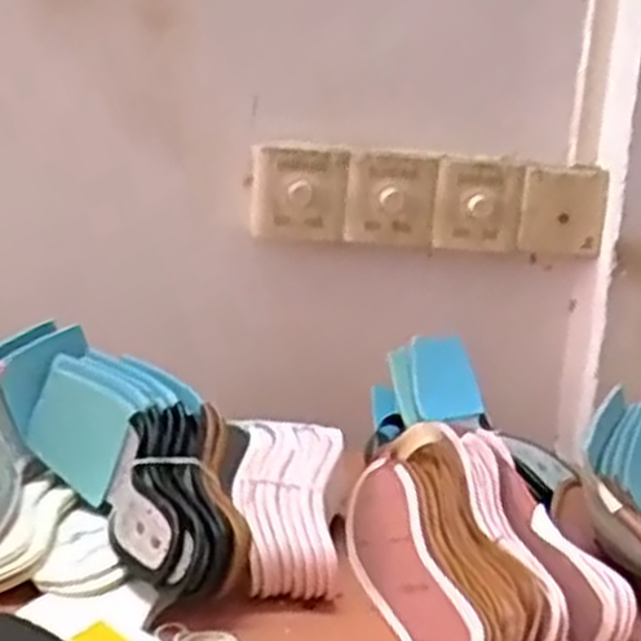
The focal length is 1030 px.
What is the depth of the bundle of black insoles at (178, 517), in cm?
71.5
